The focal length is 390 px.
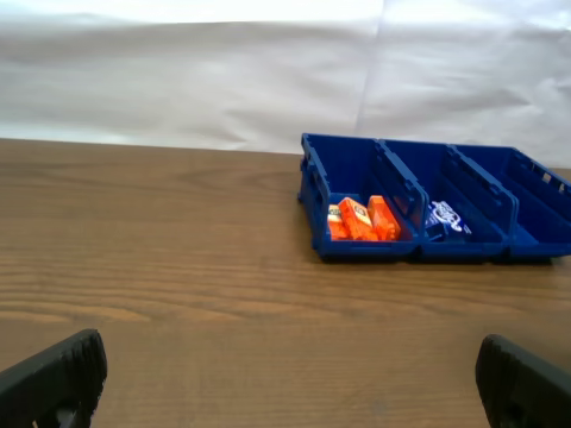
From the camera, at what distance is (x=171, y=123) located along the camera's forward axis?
0.58 m

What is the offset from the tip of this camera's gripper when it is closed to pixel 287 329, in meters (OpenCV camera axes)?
(0.002, 0.058, 0.217)

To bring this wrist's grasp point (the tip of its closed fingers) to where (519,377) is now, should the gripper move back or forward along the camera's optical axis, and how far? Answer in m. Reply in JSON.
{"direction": "back", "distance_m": 0.020}

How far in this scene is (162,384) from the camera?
259 mm

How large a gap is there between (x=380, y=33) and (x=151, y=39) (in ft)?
1.06

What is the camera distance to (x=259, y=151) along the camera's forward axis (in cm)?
62.1

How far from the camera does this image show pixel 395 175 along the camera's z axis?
16.52 inches

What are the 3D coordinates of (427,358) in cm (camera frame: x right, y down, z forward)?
(11.3, 11.5, 30.4)

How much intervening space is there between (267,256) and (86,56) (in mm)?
394

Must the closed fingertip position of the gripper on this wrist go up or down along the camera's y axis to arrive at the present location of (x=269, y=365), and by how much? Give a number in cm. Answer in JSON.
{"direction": "down", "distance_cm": 7.5}

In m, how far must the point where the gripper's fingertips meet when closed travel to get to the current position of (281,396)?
0.19

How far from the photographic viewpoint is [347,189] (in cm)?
51.5

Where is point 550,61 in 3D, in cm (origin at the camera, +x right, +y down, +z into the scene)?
(42.0, -24.3, 60.6)

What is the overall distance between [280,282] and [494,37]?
0.51 metres

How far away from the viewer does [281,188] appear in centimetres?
52.3

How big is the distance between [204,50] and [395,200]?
1.125ft

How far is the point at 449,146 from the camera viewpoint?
1.603ft

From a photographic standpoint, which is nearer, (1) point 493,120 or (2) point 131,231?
(2) point 131,231

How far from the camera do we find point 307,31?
54.4 cm

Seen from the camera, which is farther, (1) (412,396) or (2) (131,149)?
(2) (131,149)

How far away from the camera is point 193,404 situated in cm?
25.0

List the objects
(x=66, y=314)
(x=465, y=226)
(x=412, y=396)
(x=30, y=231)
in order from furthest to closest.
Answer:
(x=465, y=226) → (x=30, y=231) → (x=66, y=314) → (x=412, y=396)

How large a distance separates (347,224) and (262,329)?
0.509 feet

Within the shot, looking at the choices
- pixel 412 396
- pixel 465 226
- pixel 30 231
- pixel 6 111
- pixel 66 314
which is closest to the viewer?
pixel 412 396

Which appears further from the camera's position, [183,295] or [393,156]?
[393,156]

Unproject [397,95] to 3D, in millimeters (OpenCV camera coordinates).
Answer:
(176, -186, 603)

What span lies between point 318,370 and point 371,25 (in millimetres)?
478
